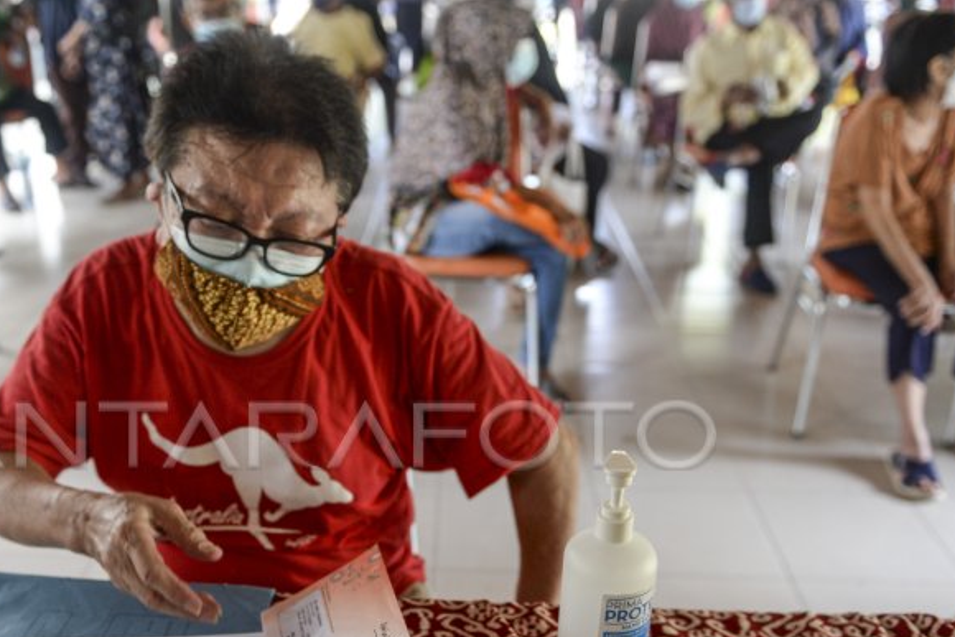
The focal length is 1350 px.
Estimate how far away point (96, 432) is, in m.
1.337
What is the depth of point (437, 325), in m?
1.296
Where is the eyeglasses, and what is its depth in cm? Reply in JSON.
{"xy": [242, 241], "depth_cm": 123.3}
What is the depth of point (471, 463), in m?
1.308
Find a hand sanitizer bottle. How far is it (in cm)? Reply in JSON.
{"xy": [605, 609], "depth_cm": 94.0}
